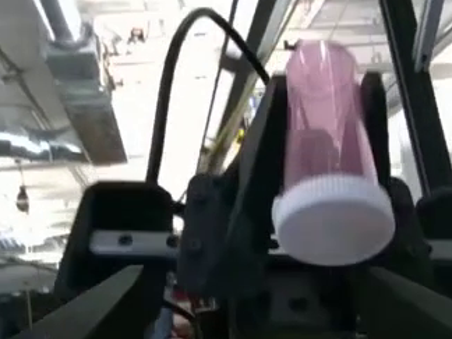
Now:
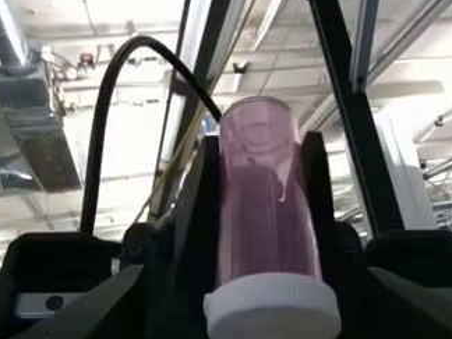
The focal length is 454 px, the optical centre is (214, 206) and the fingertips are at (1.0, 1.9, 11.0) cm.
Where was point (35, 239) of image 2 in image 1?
[106, 187]
